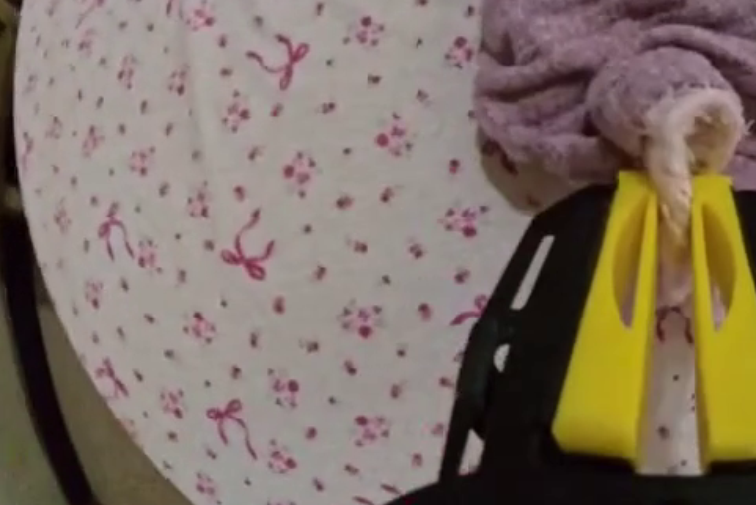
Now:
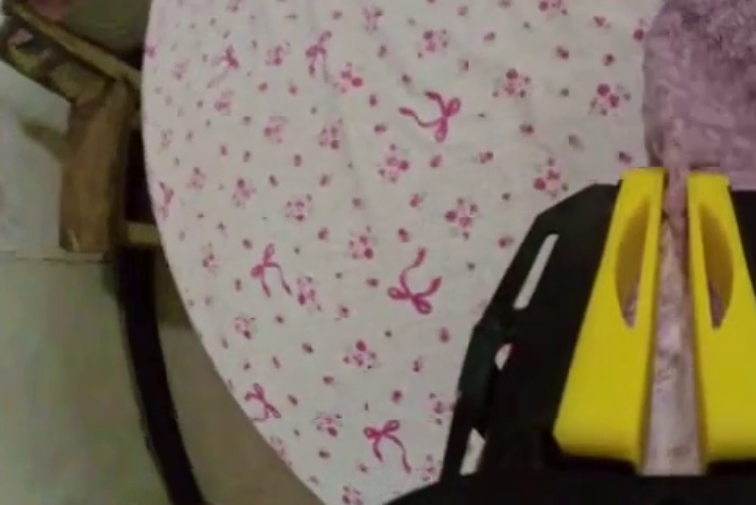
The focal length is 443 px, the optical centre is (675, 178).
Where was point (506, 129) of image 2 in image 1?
[353, 79]
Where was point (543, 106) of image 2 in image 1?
[393, 56]
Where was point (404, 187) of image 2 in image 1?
[244, 139]
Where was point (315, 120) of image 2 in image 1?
[165, 62]
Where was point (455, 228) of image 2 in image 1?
[291, 186]
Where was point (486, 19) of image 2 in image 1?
out of view
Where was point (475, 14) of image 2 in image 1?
out of view
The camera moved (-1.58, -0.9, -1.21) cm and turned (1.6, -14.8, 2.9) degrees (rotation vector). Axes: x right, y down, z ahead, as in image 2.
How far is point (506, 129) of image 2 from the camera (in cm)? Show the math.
In image 1: (353, 79)
Lens distortion: too large to triangulate
Estimated depth ≈ 21.7 cm
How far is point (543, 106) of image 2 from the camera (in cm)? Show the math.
In image 1: (393, 56)
Lens distortion: too large to triangulate
Estimated depth ≈ 22.1 cm
